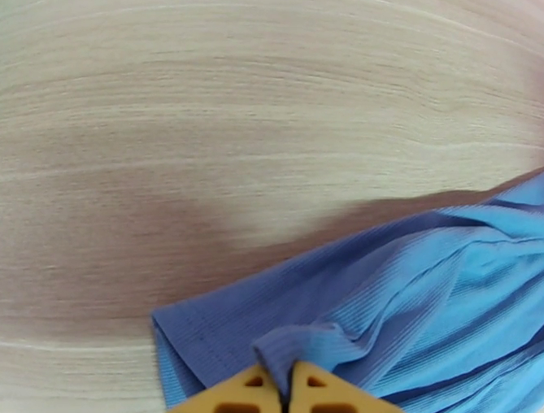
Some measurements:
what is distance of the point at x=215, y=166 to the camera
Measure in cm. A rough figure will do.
Around 17 cm.
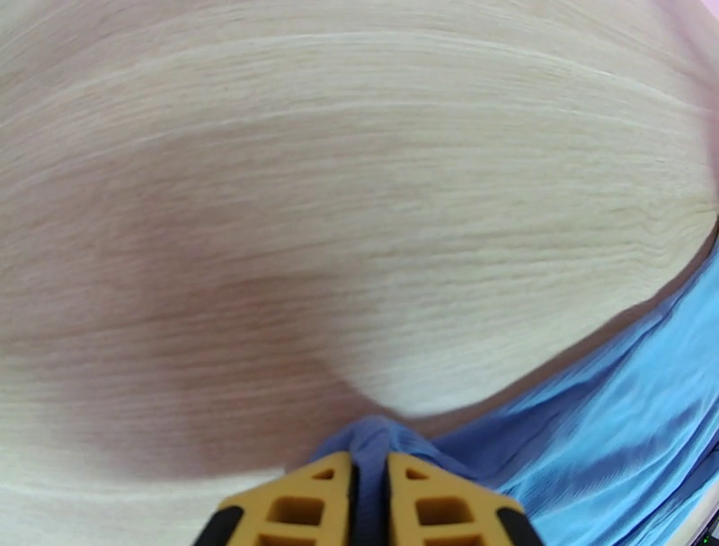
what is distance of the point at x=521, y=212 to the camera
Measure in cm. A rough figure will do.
Around 11 cm.
